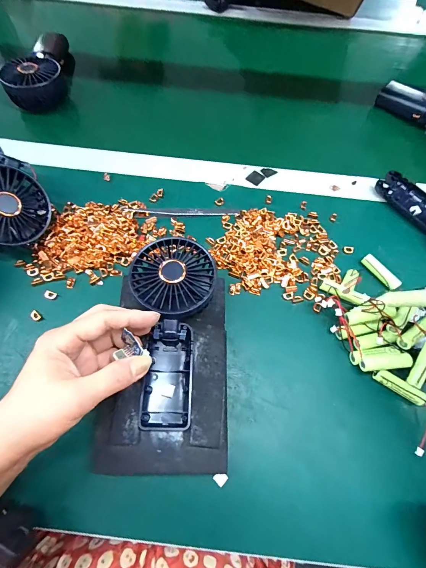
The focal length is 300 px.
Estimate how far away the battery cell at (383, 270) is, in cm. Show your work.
Edges: (364, 257), (398, 288)
True size across the line of sight: about 5.4 cm
Size in pixels = sqrt((398 - 364)^2 + (288 - 257)^2) = 46 px
Distance = focal length * true size / size in pixels = 300 * 5.4 / 46 = 35.2 cm
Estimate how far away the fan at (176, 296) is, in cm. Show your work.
Edges: (171, 237), (171, 430)
True size across the line of sight: about 19.2 cm
Size in pixels = 430 - 237 = 193 px
Distance = focal length * true size / size in pixels = 300 * 19.2 / 193 = 29.8 cm
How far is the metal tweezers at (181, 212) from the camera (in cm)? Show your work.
Edges: (123, 210), (239, 214)
True size across the line of sight: about 14.8 cm
Size in pixels = sqrt((239 - 123)^2 + (214 - 210)^2) = 116 px
Distance = focal length * true size / size in pixels = 300 * 14.8 / 116 = 38.3 cm
